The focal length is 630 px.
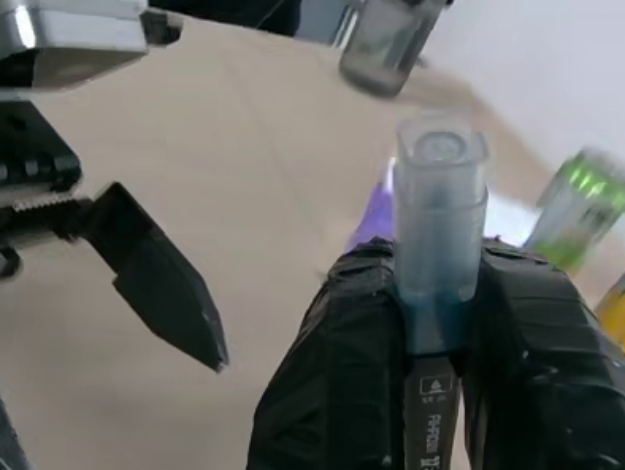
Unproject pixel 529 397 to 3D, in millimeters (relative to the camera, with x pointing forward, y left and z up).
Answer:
(60, -21, -16)

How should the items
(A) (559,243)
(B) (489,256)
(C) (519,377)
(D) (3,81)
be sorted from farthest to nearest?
(A) (559,243), (D) (3,81), (B) (489,256), (C) (519,377)

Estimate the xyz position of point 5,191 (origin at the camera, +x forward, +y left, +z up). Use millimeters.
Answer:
(179, 85, 12)

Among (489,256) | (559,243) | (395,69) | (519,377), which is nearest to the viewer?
(519,377)

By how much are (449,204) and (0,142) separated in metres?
0.151

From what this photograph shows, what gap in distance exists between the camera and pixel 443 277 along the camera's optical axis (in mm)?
77

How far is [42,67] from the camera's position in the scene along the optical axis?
0.509 feet

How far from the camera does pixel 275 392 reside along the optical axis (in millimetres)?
67

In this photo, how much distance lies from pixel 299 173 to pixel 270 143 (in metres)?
0.041

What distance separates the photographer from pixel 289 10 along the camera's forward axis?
915mm

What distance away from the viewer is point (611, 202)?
43.6 centimetres

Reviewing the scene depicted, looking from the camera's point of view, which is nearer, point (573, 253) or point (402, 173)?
point (402, 173)

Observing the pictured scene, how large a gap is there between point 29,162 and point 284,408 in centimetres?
14.9

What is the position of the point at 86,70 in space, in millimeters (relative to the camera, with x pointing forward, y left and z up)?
(167, 59, 43)

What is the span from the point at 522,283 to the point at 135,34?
0.127m

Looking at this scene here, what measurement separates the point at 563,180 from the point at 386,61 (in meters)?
0.279

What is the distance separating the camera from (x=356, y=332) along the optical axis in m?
0.070

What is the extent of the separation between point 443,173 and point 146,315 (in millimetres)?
169

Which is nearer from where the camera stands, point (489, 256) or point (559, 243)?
point (489, 256)

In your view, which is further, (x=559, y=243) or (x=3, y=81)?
(x=559, y=243)

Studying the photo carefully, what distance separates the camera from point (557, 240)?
45.7 centimetres

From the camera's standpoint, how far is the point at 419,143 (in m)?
0.074

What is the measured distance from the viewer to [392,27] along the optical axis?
2.106 ft
